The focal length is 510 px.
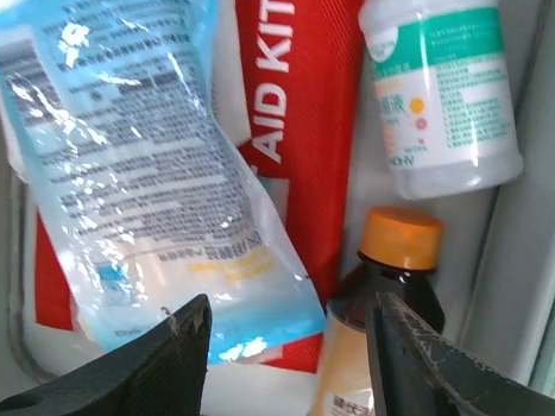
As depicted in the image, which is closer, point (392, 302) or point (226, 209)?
point (392, 302)

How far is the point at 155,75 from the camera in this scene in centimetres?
17.3

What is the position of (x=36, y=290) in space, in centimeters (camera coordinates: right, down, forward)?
(-10.9, 3.8, 24.1)

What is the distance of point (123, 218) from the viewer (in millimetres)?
192

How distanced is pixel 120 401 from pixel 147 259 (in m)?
0.117

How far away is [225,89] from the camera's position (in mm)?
184

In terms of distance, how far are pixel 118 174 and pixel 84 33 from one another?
47 millimetres

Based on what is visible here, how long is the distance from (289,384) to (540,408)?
17.8 cm

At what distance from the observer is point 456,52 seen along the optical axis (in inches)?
5.95

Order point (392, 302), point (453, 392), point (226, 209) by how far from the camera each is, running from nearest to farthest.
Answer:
point (453, 392)
point (392, 302)
point (226, 209)

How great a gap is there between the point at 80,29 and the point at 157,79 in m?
0.028

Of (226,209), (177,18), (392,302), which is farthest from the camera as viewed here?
(226,209)

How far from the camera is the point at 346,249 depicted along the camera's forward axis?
212 millimetres

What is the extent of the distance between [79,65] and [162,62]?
0.092 ft

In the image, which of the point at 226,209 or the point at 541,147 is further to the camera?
the point at 226,209

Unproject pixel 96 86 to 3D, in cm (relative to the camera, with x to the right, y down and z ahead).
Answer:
(-6.0, -4.1, 17.7)

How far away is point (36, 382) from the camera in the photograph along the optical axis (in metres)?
0.263

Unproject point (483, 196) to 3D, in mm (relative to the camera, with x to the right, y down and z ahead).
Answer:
(82, -5, 198)

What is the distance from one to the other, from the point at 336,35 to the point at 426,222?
0.075 metres

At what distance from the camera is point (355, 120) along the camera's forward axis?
0.199m

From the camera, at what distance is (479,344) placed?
0.596 feet

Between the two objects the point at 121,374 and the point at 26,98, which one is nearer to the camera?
the point at 121,374

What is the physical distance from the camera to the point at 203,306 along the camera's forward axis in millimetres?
141
